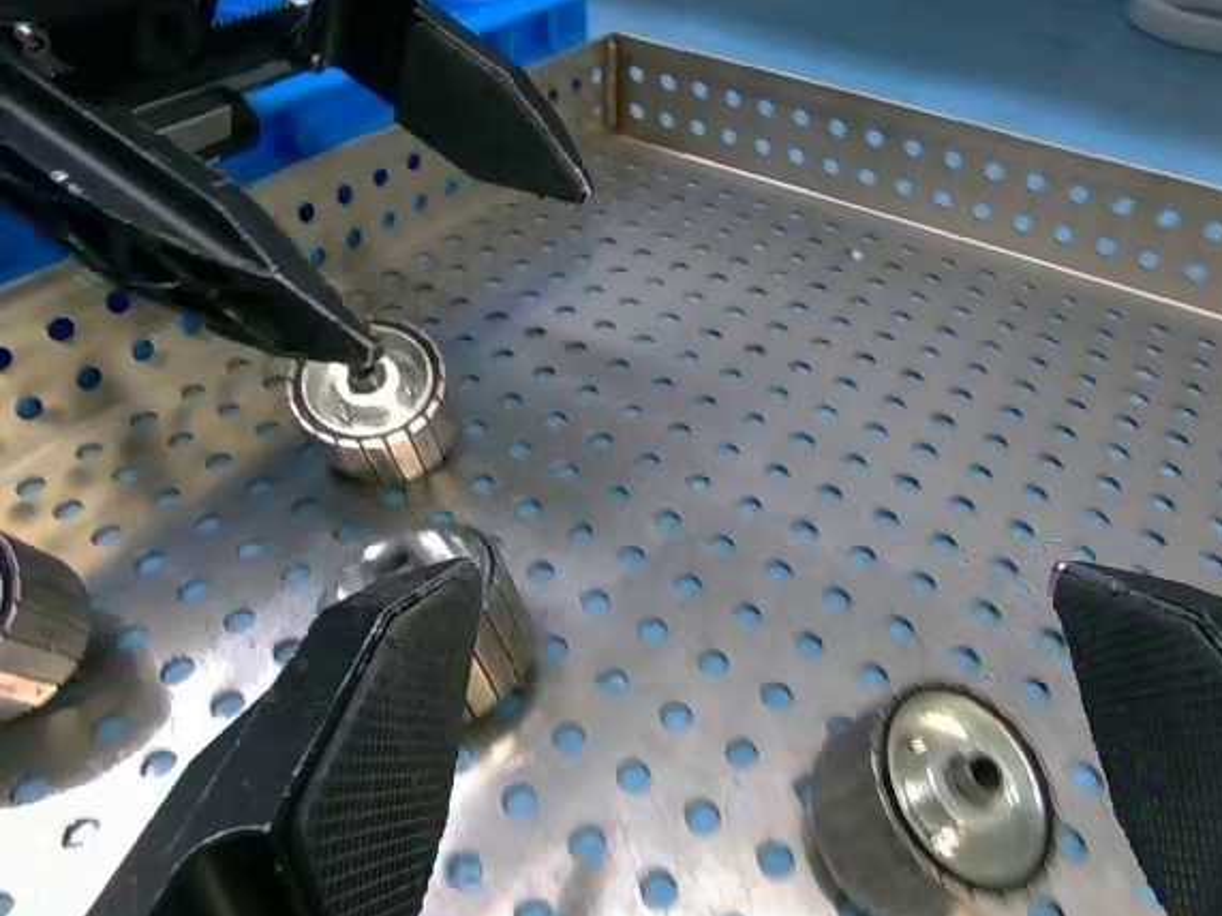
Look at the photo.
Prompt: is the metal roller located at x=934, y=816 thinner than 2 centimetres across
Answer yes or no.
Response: No

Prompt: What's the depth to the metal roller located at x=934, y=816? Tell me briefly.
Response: The z-distance from the camera to the metal roller located at x=934, y=816 is 5.1 inches.

